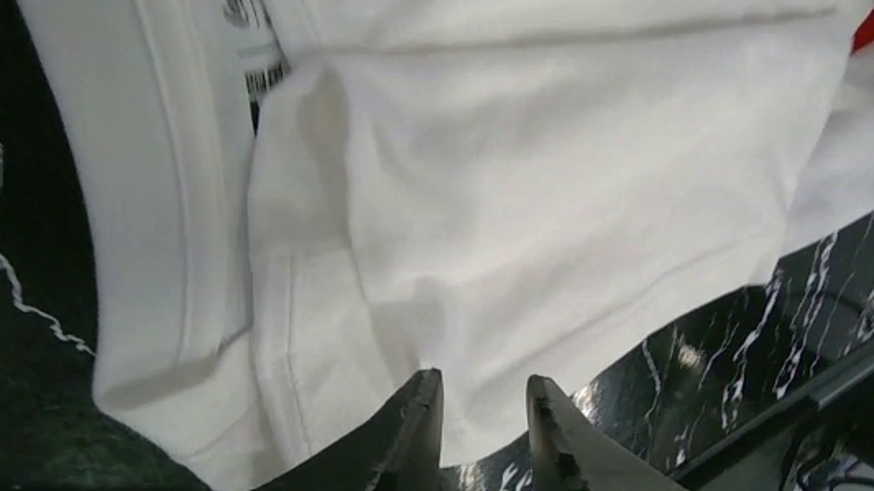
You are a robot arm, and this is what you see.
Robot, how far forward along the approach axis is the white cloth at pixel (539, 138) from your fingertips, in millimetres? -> ~84 millimetres
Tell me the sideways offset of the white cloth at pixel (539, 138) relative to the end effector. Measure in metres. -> 0.016 metres to the right
